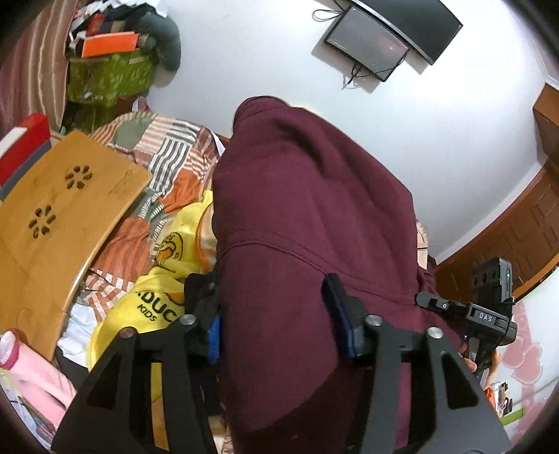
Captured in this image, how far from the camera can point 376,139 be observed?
119.5cm

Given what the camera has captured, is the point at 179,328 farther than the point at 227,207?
No

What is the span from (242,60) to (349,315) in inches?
49.92

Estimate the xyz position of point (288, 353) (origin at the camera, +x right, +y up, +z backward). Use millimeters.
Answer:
(3, -54, -79)

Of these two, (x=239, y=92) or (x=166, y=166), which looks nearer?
(x=166, y=166)

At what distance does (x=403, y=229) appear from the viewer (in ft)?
0.49

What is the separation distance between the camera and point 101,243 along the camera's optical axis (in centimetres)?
28.7

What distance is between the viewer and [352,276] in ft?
0.42

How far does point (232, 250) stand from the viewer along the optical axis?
0.10 meters

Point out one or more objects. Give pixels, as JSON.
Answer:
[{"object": "maroon garment", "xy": [311, 223]}]

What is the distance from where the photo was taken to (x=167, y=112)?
1.12m

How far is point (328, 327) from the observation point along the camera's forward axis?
9.2 cm

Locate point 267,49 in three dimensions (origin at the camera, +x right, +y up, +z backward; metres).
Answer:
(-0.070, 0.931, -0.854)

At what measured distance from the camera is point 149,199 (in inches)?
19.95

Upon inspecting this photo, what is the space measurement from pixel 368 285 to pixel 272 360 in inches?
3.47

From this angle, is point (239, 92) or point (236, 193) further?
point (239, 92)

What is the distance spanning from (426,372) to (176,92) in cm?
147.7

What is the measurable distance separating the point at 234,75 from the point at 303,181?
3.930ft
